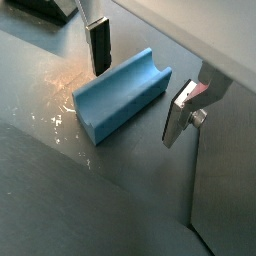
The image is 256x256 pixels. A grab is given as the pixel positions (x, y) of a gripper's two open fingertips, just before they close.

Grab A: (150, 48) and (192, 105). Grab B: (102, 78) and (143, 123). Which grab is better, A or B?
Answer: B

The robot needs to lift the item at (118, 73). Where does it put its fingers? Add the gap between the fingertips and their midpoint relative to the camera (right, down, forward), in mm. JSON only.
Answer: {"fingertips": [[101, 69], [143, 140]], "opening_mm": 84, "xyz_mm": [-6, -21, 164]}

